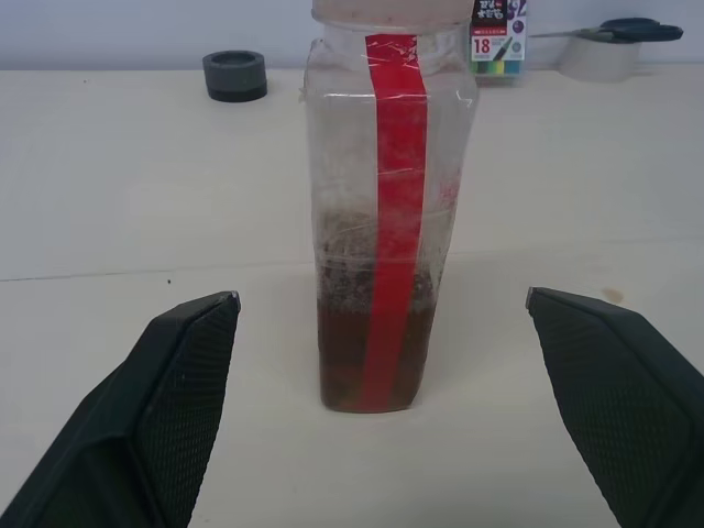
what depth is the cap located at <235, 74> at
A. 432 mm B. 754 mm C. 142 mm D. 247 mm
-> A. 432 mm
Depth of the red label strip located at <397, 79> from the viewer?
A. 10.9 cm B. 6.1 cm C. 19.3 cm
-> A. 10.9 cm
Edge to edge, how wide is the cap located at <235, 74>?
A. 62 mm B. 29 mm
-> A. 62 mm
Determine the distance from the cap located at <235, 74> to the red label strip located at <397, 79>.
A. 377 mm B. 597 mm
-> A. 377 mm
